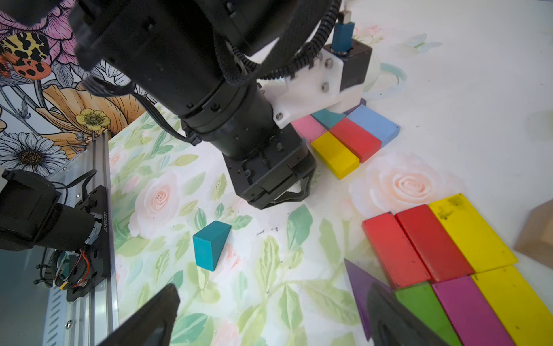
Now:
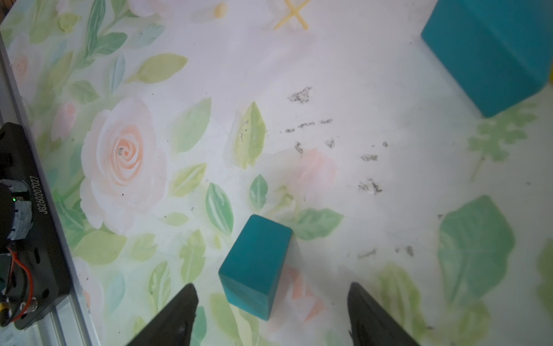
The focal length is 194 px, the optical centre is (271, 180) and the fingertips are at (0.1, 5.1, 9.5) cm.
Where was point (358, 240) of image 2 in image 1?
[257, 227]
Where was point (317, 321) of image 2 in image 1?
[236, 268]
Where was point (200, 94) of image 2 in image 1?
[201, 170]
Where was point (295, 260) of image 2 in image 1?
[230, 239]
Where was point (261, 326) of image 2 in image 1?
[210, 275]
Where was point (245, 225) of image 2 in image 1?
[210, 223]
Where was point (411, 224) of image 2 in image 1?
[278, 218]
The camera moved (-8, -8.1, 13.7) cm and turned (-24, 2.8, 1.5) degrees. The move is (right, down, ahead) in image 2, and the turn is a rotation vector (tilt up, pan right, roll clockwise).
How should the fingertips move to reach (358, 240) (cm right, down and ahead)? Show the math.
Same point in image 1: (257, 227)
Lens distortion: small
Corrected for the turn = (257, 227) rotated by (24, -2.8, -1.5) degrees = (248, 145)
Shift in x = 248 - 358 = -110 px
Pixels from centre = 248 - 271 = -23 px
Depth = (focal length * move right - pixels from centre * move ahead) / shift = (194 * (-8) - (-23) * 13.7) / (-110) = (-1552 - (-315.1)) / (-110) = -1236.9 / (-110) = 11.2 cm
Right of the camera: about 5.1 cm
Down from the camera: about 3.3 cm
Offset = (right, down, depth) - fingertips = (5.1, 3.3, 11.2) - (0.1, 5.1, 9.5) = (5.0, -1.8, 1.7) cm
Between the fingers? no
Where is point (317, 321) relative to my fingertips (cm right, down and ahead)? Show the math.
Same point in image 1: (236, 268)
Lens distortion: small
Corrected for the turn = (236, 268) rotated by (24, -2.8, -1.5) degrees = (231, 183)
Shift in y = 183 - 321 = -138 px
Pixels from centre = 183 - 180 = 3 px
Depth = (focal length * move down - pixels from centre * move ahead) / shift = (194 * (-8.1) - 3 * 13.7) / (-138) = (-1571.4 - 41.1) / (-138) = -1612.5 / (-138) = 11.7 cm
Right of the camera: about 2.8 cm
Down from the camera: about 7.9 cm
Offset = (right, down, depth) - fingertips = (2.8, 7.9, 11.7) - (0.1, 5.1, 9.5) = (2.7, 2.8, 2.2) cm
Between the fingers? no
